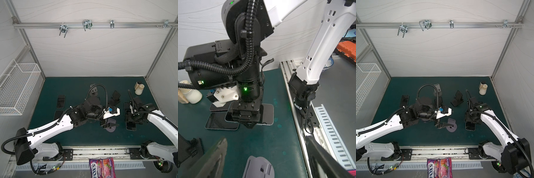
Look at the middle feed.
1. How far apart sideways are the gripper tips and the stand at (258, 167), and in what direction?
left by 1.6 centimeters
2. How far to go forward till I'm level with the stand at (258, 167)?
7.4 centimeters
3. In the gripper's frame of reference, is the stand at (258, 167) up or down from the jaws' axis, and how much?
down by 19.5 centimeters
